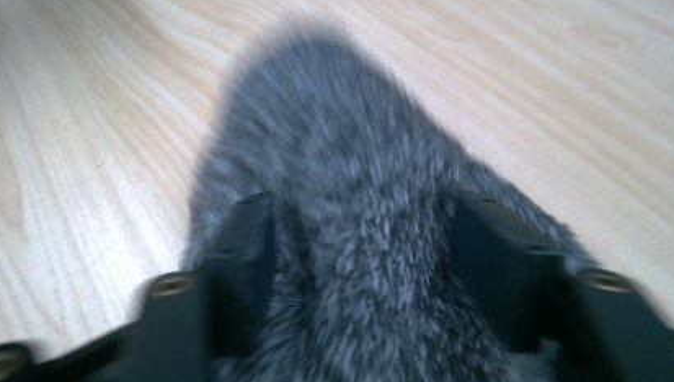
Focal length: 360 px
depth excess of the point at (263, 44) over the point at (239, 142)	4.5 centimeters
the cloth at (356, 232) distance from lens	11.5 centimeters
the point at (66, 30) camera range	20.6 centimeters
